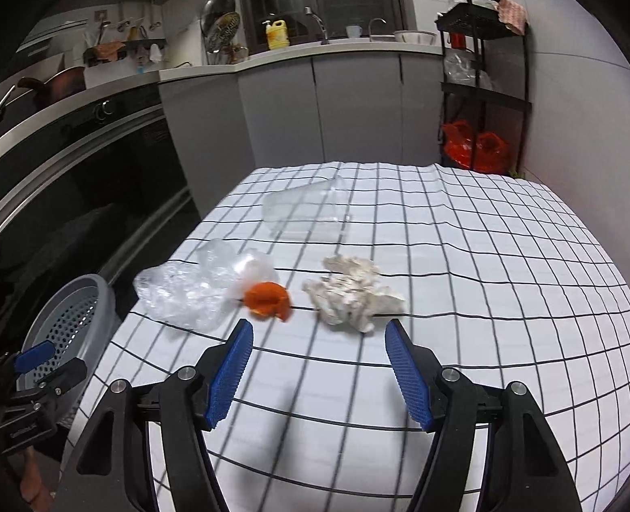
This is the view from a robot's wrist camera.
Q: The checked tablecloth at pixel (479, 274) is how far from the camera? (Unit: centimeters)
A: Roughly 21.2 centimeters.
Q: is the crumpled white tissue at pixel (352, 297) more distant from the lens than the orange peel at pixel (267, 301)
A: No
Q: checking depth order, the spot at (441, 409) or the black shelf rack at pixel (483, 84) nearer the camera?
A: Should be the spot at (441, 409).
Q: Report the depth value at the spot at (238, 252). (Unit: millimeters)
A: The spot at (238, 252) sits about 294 millimeters away.
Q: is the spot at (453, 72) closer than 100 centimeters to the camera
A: Yes
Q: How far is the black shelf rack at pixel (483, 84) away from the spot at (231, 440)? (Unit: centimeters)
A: Estimated: 89.3 centimeters.
